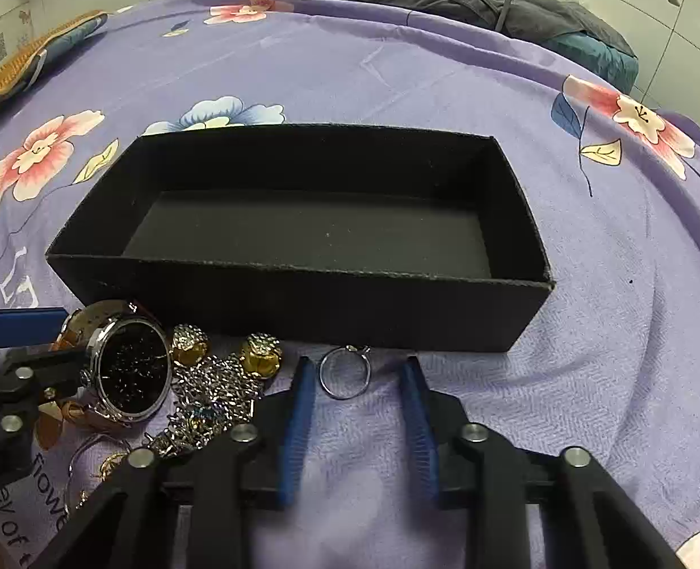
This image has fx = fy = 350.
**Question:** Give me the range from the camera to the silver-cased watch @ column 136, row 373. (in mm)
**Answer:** Estimated at 110mm.

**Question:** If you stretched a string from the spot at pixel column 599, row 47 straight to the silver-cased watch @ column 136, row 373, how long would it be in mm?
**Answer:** Approximately 1020mm.

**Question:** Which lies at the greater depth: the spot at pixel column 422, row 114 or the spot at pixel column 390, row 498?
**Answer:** The farther one is the spot at pixel column 422, row 114.

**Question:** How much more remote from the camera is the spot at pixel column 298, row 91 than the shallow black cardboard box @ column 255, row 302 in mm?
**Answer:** 157mm farther.

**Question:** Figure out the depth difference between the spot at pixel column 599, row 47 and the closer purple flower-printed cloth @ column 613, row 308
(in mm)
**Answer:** Something like 409mm.

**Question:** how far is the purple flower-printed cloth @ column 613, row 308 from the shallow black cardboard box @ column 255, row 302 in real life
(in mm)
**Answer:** Looks like 156mm.

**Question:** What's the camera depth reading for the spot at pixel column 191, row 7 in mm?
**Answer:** It's 498mm away.

